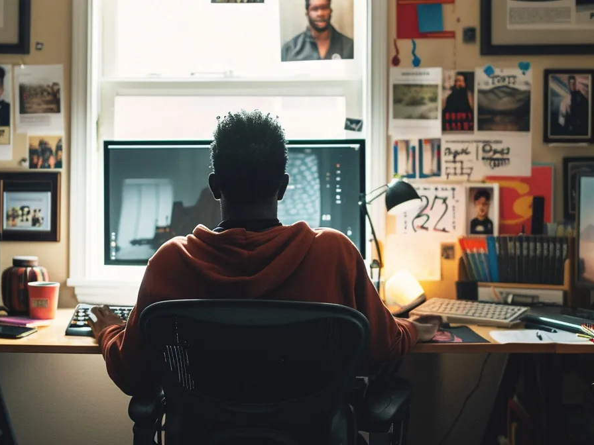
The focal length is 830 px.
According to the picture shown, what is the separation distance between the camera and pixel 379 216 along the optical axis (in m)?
2.69

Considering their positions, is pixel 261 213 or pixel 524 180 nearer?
pixel 261 213

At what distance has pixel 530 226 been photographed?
2.71m

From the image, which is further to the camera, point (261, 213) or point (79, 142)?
point (79, 142)

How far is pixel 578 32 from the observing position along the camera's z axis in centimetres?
268

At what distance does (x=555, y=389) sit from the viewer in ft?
7.50

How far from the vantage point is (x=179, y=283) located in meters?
1.57

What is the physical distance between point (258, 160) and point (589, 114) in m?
1.42

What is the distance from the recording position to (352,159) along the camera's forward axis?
97.1 inches

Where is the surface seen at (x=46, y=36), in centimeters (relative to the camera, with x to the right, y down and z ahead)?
(-82, -60, 266)

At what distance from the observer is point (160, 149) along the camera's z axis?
2.46 metres

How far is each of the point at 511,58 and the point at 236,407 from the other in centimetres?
167

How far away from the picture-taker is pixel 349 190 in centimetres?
248

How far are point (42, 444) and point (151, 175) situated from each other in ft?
3.41

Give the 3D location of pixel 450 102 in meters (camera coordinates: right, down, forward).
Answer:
(0.49, -0.38, 2.68)

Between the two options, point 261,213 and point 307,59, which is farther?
point 307,59

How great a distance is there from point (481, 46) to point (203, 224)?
1049 mm

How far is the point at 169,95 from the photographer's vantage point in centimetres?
274

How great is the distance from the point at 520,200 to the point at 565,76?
0.41 meters

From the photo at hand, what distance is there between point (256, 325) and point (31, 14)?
1.73 m

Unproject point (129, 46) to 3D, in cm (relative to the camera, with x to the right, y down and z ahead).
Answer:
(-56, -59, 275)
